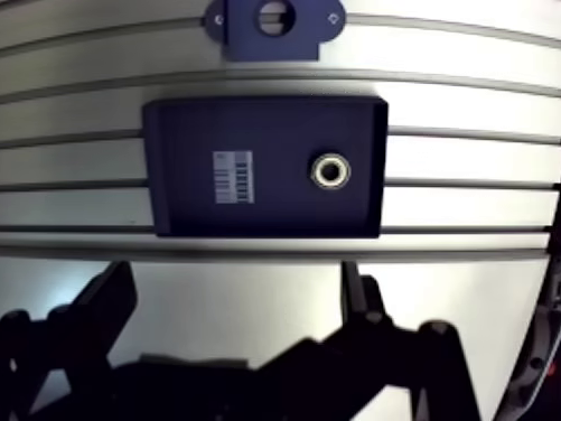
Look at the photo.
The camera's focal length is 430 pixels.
Depth estimate for the surface at x=548, y=189, please. Use inches. Answer: 15.3 inches.
Depth estimate for the surface at x=272, y=318, please. Use inches. Answer: 17.7 inches.
Depth estimate for the surface at x=271, y=155, please. Use inches. Answer: 15.1 inches.
Depth estimate for the surface at x=512, y=375, please. Use inches. Answer: 19.4 inches.
Depth estimate for the surface at x=497, y=26, please. Use inches. Answer: 12.9 inches.
Depth estimate for the surface at x=327, y=240, please. Use inches. Answer: 16.4 inches.
Depth estimate for the surface at x=1, y=249, please. Use inches. Answer: 17.5 inches.
